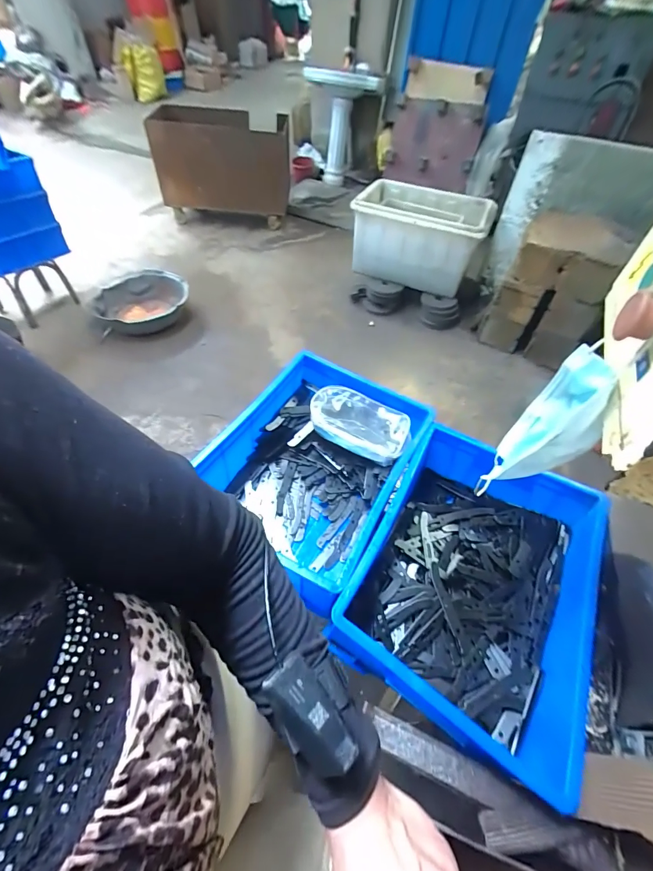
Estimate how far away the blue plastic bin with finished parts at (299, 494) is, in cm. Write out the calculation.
Opposite edges: (423, 404), (310, 610)
Real span ~ 43.1 cm
Span in pixels = sqrt((423 - 310)**2 + (610 - 404)**2) = 235 px
Focal length ~ 370 px
Distance = focal length * real span / span in pixels = 370 * 43.1 / 235 = 67.9 cm
